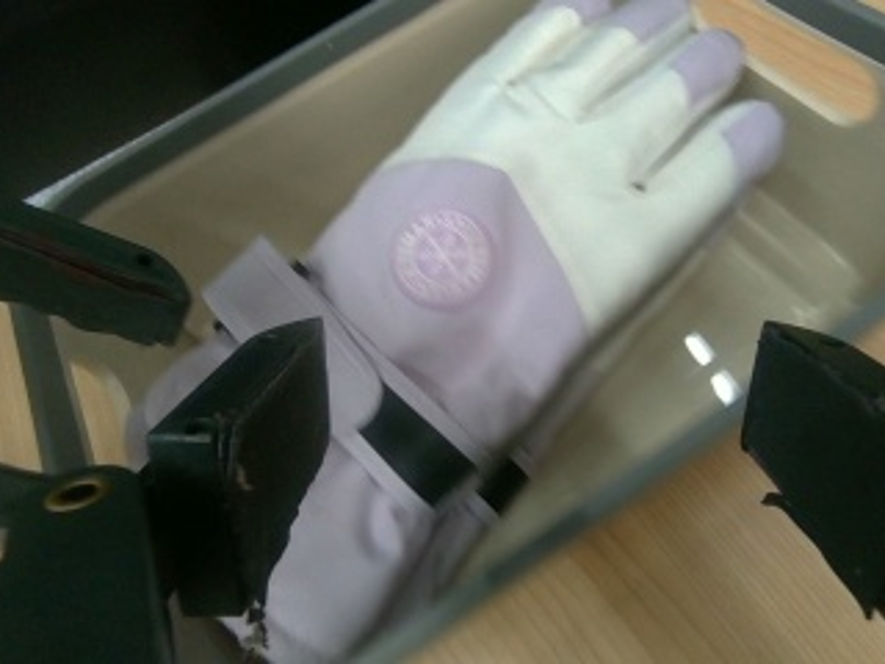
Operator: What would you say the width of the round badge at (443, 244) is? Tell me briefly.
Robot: It's about 1.1in across.
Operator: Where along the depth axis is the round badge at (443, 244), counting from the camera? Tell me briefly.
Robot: 6.9in or so.
